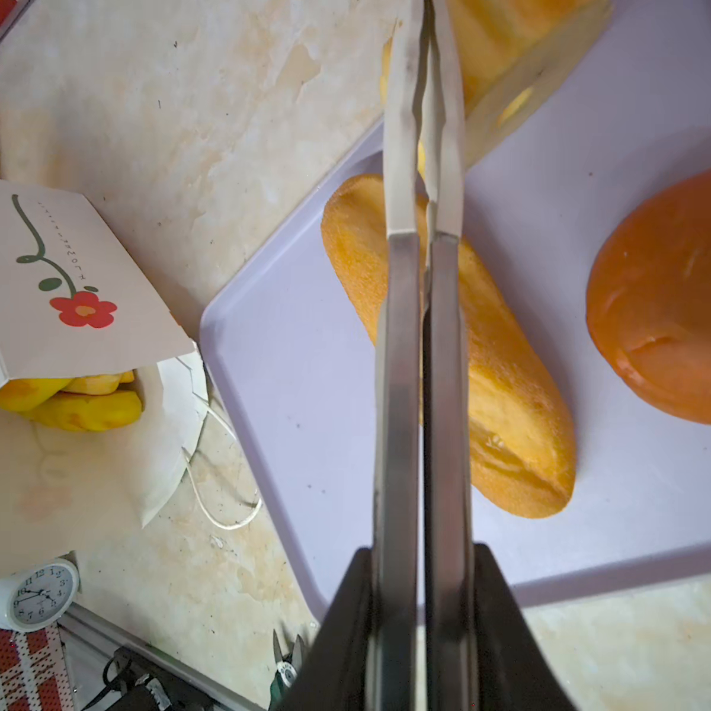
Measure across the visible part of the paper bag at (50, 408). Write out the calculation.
Actual size ≈ 32.2 cm
Opposite edges: (30, 566), (79, 195)
Size in pixels = sqrt((79 - 30)^2 + (566 - 195)^2) = 374 px
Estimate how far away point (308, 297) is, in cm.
28.6
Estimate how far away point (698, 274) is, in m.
0.135
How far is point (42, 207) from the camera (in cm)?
36.8
